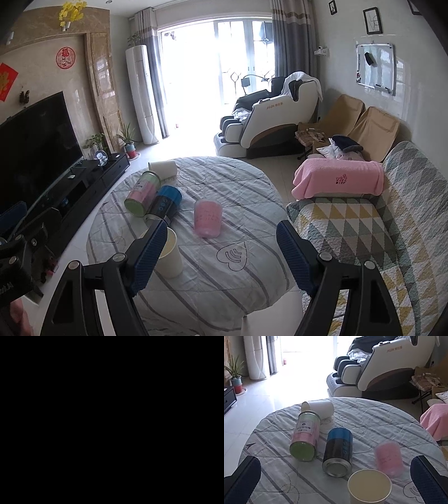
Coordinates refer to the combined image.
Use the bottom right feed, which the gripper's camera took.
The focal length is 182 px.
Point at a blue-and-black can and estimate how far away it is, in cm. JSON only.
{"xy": [338, 452], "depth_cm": 37.9}
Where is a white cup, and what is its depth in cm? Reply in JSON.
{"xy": [317, 409], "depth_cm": 54.3}
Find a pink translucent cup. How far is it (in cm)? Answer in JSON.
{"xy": [388, 459], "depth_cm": 36.8}
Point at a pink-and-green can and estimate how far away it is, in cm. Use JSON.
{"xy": [305, 436], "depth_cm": 41.6}
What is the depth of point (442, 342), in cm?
221.2
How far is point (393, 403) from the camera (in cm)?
211.0
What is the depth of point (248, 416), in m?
1.83
